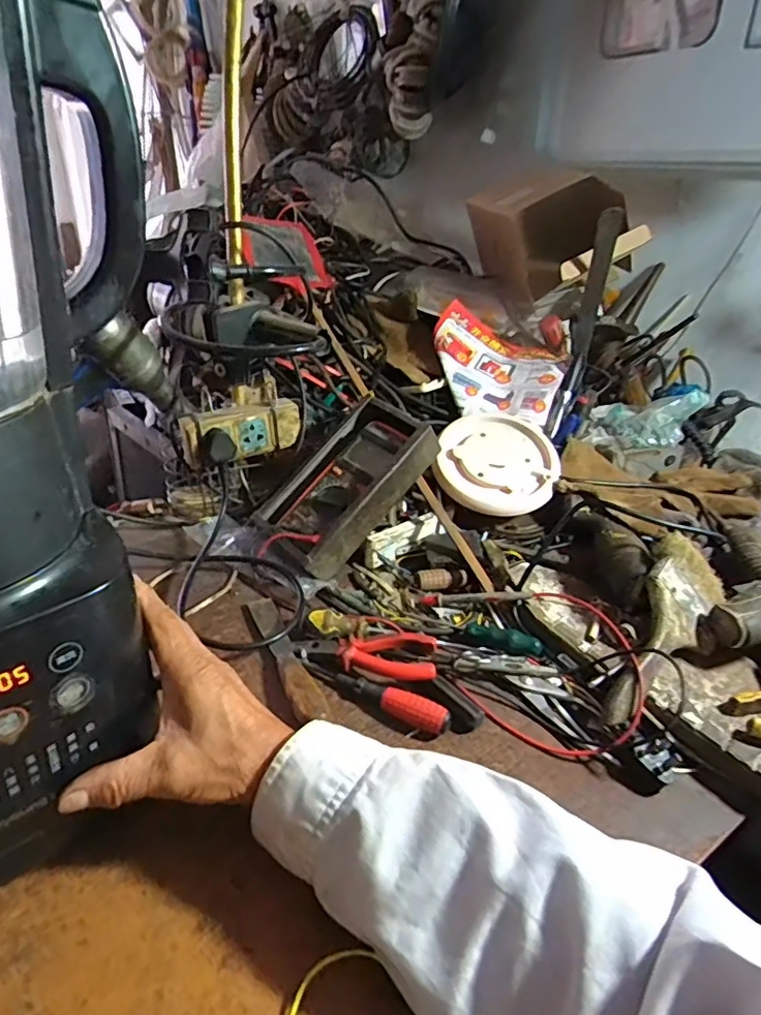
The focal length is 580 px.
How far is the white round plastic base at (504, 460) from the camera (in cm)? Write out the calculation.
Edge pixels: (432, 466), (560, 466)
Real size parallel to the image plane ≈ 16.4 cm
Apparent size = 560 − 432 = 128 px
Depth = focal length × real size ÷ apparent size = 580 × 16.4 ÷ 128 = 74.3 cm
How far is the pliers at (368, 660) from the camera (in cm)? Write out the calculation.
Edge pixels: (297, 648), (437, 648)
Real size parallel to the image plane ≈ 12.5 cm
Apparent size = 437 − 297 = 140 px
Depth = focal length × real size ÷ apparent size = 580 × 12.5 ÷ 140 = 51.8 cm
